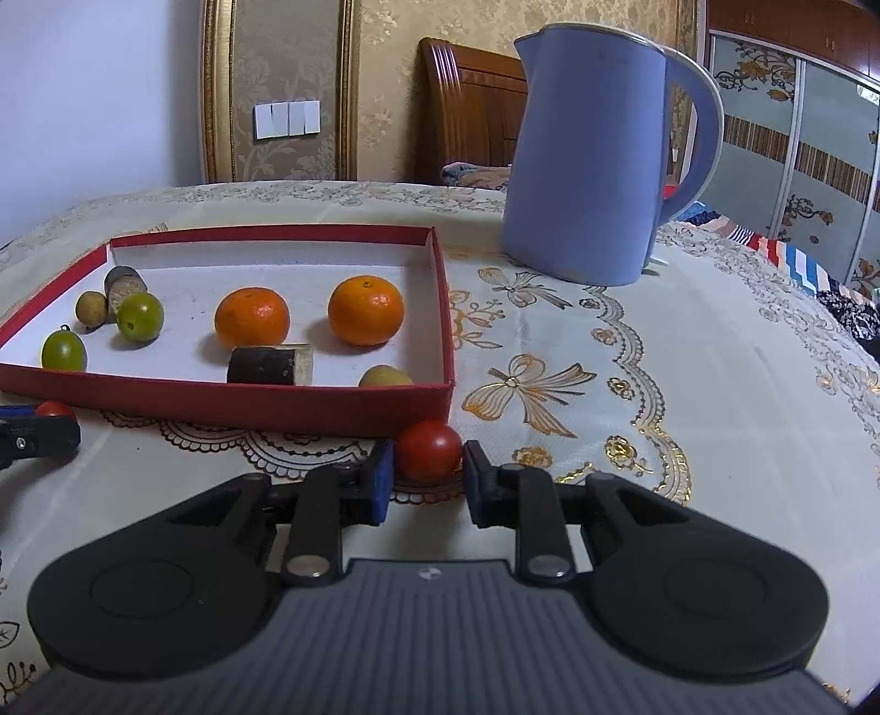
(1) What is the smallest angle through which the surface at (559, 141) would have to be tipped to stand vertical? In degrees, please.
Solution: 7 degrees
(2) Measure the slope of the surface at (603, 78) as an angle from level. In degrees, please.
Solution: 86 degrees
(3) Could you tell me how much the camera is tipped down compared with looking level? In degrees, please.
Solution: 36 degrees
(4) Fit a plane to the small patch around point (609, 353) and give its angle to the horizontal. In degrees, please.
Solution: 0 degrees
